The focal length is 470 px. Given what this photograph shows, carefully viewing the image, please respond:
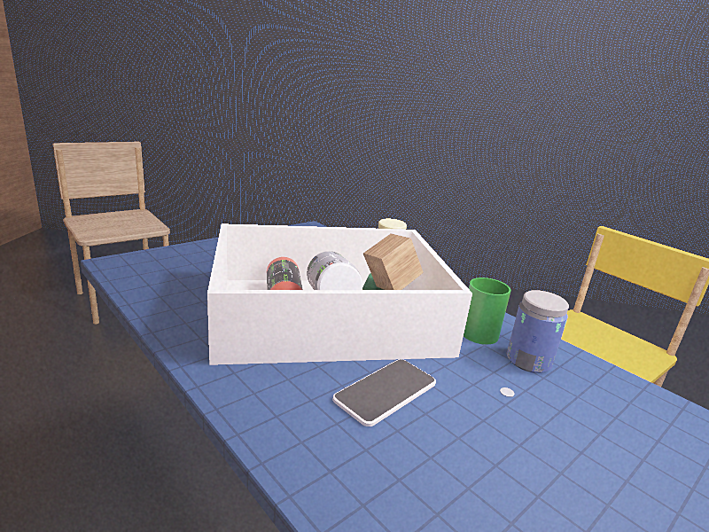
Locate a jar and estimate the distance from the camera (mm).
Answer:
[537, 331], 737 mm

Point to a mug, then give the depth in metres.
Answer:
(486, 310), 0.811 metres

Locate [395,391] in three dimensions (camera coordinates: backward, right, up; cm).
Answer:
(-67.8, 5.9, -18.0)

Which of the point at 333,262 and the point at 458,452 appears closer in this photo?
the point at 458,452

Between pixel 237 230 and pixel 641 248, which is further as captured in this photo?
pixel 641 248

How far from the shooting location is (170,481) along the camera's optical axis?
63.49 inches

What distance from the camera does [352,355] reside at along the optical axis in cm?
74.8

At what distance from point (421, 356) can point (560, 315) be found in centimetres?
22.5

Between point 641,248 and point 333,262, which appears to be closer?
point 333,262

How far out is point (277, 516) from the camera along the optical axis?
49.7cm

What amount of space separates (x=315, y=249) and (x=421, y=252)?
216 millimetres

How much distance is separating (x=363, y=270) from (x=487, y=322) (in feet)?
0.994

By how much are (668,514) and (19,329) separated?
8.881 ft

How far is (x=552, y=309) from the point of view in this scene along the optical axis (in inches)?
28.45

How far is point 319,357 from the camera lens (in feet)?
2.422

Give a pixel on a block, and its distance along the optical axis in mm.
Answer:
(393,262), 781 mm

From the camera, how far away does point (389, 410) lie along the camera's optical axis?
25.19 inches

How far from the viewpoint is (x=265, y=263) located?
3.178 ft

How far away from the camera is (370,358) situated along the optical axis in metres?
0.758

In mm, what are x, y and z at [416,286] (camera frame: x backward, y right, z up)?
(-965, 128, -43)
